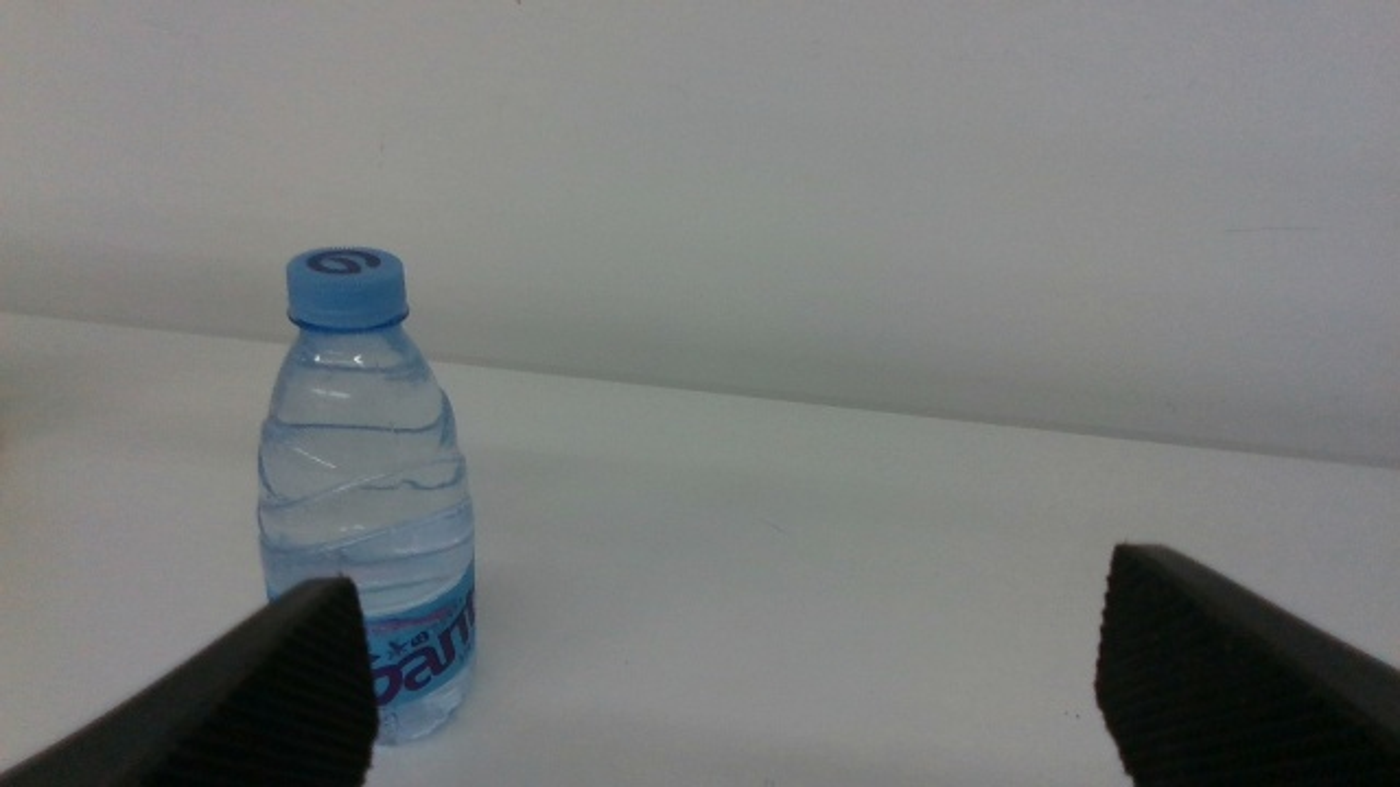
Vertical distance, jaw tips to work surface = 17.9 cm
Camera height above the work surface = 26.0 cm
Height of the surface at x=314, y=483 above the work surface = 10.0 cm
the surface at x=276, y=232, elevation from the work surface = 5.0 cm
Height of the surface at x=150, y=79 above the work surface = 13.6 cm
